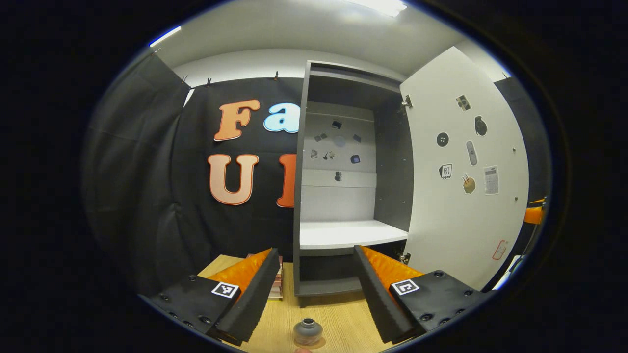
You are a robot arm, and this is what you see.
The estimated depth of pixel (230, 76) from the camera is 33.1 in.
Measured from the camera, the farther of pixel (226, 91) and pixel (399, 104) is pixel (226, 91).
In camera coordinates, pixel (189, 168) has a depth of 28.7 in.
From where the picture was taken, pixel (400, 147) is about 19.6 in away.
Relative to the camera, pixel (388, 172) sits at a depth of 22.6 in.
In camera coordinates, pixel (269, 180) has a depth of 30.2 in.
